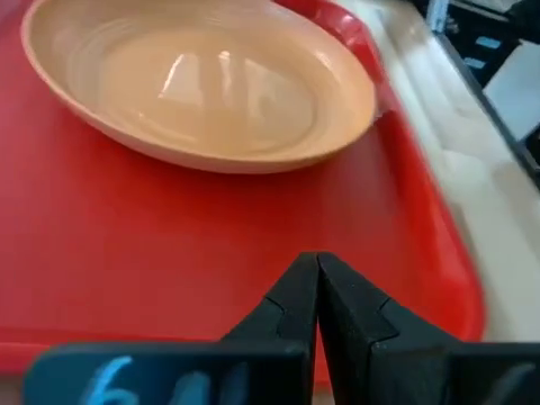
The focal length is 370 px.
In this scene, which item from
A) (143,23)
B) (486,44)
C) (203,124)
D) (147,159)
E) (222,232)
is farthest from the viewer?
(486,44)

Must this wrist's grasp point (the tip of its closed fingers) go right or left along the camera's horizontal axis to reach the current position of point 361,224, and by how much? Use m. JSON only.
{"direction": "right", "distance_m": 0.044}

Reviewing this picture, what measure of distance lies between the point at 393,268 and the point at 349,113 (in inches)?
4.88

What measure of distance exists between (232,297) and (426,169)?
6.58 inches

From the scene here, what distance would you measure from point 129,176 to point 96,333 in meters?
0.09

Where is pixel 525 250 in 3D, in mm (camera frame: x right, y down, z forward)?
(189, 35, 258)

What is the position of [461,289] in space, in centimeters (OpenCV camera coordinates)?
(10.6, 4.8, 19.5)

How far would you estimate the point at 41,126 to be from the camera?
22.1 centimetres

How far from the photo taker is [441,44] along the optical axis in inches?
20.19

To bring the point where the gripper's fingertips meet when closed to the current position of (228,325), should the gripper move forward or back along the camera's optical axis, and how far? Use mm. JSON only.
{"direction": "forward", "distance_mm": 61}

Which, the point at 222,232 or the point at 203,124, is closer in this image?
the point at 222,232

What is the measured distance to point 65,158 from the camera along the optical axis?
0.21 meters

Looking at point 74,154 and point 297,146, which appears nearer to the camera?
point 74,154

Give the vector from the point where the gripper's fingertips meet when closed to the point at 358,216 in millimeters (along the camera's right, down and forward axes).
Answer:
(43, -11, 129)

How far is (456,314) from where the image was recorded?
0.19 m

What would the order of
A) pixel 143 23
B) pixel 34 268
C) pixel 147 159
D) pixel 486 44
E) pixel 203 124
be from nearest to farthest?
pixel 34 268
pixel 147 159
pixel 203 124
pixel 143 23
pixel 486 44

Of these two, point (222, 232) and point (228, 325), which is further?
point (222, 232)

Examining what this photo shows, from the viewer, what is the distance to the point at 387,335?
59 millimetres

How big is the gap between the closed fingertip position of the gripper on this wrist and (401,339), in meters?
0.05

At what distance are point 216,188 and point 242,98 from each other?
3.78 inches

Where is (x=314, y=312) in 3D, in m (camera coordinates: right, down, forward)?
(0.008, 0.021, 0.068)

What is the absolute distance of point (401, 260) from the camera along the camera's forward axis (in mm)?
222

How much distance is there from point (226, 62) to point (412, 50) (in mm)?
283

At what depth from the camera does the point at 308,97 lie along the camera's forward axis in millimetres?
305

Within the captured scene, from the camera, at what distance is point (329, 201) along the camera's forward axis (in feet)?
0.79

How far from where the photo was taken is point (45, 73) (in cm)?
19.6

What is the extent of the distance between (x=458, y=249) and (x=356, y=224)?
6.2 cm
